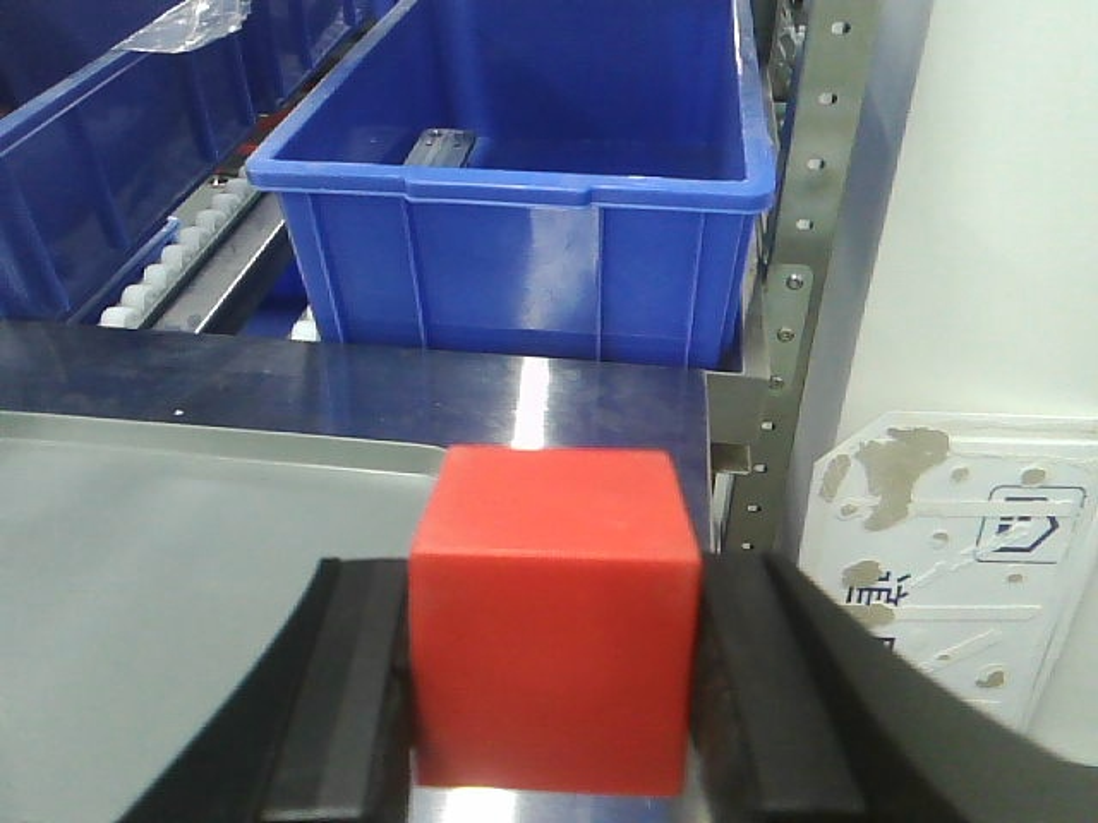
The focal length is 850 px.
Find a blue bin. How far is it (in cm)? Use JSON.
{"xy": [589, 235], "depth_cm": 56.0}
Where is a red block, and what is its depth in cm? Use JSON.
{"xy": [558, 564], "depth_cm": 9.4}
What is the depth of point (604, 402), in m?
0.570
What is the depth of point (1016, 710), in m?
1.004
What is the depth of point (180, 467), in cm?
49.9
